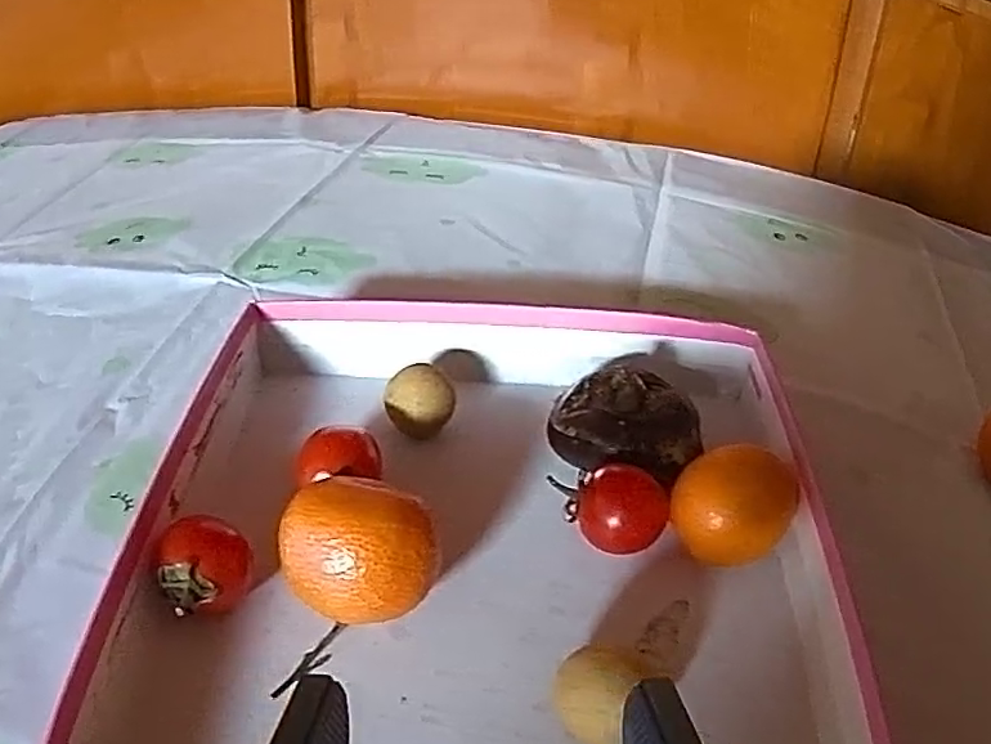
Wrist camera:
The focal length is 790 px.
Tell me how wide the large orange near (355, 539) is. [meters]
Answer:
Just about 0.040 meters.
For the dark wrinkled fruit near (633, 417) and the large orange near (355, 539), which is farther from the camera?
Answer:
The dark wrinkled fruit is farther.
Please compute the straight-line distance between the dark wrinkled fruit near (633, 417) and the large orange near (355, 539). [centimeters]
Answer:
approx 9.6 centimeters
